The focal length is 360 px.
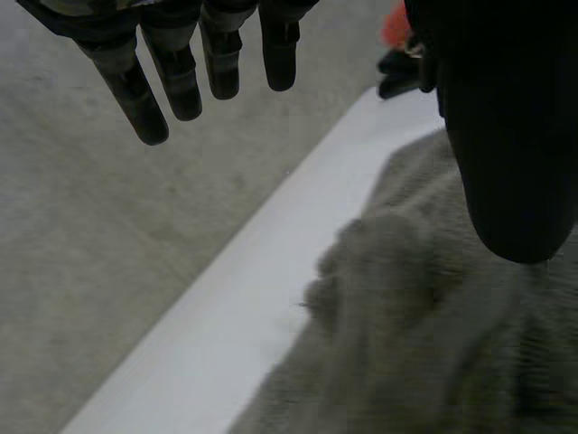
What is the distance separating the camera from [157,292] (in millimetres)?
643

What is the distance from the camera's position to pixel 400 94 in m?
0.64

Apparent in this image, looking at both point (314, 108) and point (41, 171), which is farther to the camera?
point (314, 108)

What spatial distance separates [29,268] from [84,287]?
0.08 m

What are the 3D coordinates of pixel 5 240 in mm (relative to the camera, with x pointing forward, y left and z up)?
(541, 437, -32)

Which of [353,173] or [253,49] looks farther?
[253,49]

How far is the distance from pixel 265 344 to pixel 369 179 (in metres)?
0.23

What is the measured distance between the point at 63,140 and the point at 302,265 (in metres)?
0.48

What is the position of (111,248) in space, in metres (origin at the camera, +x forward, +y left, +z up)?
(0.612, 0.309, -0.049)

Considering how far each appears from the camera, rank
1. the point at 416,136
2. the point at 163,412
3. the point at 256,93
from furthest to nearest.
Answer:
the point at 256,93
the point at 416,136
the point at 163,412

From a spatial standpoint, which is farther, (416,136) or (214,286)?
(214,286)

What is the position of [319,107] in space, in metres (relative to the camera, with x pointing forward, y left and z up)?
(0.859, -0.071, 0.274)

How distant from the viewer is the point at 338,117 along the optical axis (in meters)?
0.88

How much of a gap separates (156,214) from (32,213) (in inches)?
7.42

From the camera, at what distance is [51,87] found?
586 millimetres

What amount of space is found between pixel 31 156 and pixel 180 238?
27.1cm

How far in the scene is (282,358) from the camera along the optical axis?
28.1 cm

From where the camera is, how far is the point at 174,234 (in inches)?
26.24

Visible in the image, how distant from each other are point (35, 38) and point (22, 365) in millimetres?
525

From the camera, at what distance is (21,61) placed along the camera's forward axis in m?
0.57

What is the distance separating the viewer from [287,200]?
0.64m

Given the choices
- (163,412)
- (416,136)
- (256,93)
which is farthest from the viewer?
(256,93)

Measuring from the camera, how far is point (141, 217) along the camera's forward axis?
64.0 centimetres
